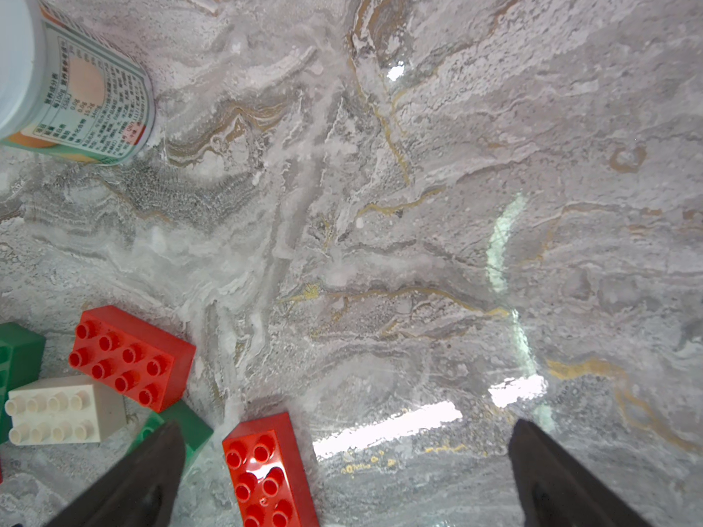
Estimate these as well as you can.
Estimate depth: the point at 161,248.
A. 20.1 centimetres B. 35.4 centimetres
A

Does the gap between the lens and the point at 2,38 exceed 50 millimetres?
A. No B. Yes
B

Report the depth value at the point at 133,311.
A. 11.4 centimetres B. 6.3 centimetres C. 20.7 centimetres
C

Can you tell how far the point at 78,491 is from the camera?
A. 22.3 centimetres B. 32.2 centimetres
A

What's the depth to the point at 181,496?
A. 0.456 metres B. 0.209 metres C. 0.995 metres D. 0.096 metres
B

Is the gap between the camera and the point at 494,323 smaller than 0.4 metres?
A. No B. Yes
B

